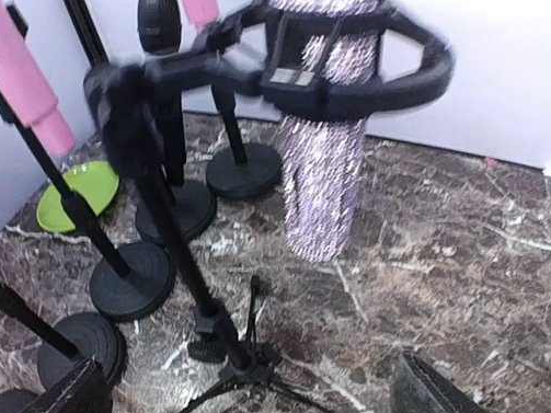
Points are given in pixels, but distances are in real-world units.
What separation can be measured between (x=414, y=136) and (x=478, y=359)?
34.2cm

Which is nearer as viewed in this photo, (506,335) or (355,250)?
(506,335)

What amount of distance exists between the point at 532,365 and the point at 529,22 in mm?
376

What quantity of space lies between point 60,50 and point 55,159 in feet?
0.71

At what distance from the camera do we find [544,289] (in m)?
0.33

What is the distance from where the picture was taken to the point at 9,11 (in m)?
0.18

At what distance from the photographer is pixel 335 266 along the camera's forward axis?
40.0 cm

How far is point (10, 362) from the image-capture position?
0.35 m

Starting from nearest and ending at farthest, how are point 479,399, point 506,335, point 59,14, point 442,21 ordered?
point 479,399, point 506,335, point 442,21, point 59,14

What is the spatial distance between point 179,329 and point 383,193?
292mm

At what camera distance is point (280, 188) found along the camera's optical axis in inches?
19.48

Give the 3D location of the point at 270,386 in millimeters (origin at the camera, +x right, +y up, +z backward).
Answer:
(-3, -163, -316)

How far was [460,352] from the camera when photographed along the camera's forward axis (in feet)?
1.02

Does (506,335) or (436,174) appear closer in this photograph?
(506,335)

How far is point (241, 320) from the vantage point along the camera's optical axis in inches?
14.60

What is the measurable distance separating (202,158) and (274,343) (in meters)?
0.32

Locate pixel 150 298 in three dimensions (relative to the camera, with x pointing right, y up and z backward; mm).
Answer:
(-135, -101, -385)

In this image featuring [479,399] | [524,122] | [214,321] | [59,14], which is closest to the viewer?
[214,321]

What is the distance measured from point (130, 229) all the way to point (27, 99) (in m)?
0.30

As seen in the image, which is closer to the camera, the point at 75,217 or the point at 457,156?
the point at 75,217

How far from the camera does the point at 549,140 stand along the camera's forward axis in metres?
0.43

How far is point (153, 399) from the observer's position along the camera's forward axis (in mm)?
320

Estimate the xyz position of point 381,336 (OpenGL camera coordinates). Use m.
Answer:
(0.103, -0.125, -0.337)
